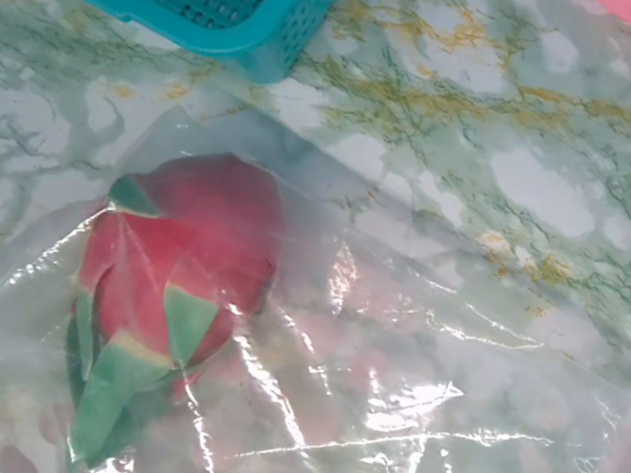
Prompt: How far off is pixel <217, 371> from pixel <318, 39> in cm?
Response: The estimated distance from pixel <217, 371> to pixel <318, 39> is 22.4 cm.

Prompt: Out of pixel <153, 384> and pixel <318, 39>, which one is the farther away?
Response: Of pixel <153, 384> and pixel <318, 39>, the more distant from the viewpoint is pixel <318, 39>.

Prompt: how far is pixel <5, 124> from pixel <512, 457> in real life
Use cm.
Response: distance from pixel <512, 457> to pixel <5, 124> is roughly 37.4 cm

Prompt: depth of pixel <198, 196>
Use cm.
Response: The camera is separated from pixel <198, 196> by 37.5 cm.

